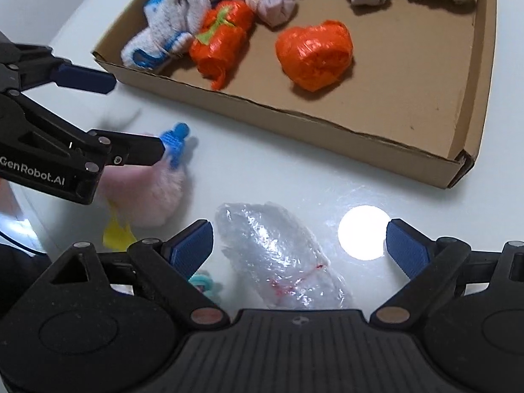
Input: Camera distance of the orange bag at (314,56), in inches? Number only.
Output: 8
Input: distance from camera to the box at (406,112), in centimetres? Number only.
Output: 20
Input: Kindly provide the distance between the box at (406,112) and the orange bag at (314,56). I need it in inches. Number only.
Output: 3
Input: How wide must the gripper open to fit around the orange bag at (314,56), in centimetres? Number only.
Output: 5
